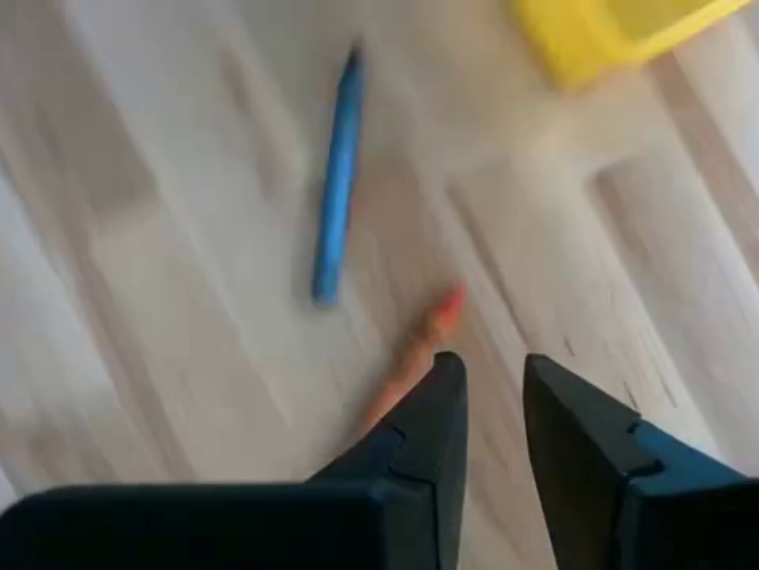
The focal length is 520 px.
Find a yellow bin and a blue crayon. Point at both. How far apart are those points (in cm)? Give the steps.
Yellow bin: at (611, 32), depth ≈ 13.5 cm
Blue crayon: at (336, 175), depth ≈ 17.9 cm
Gap across the image ≈ 8.7 cm
Depth gap = 17.9 − 13.5 = 4.4 cm
Total distance = √(gap across the image² + depth gap²) = √(8.7² + 4.4²) = 9.7 cm
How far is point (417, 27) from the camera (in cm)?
18.9
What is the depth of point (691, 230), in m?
0.195
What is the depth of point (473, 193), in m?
0.189
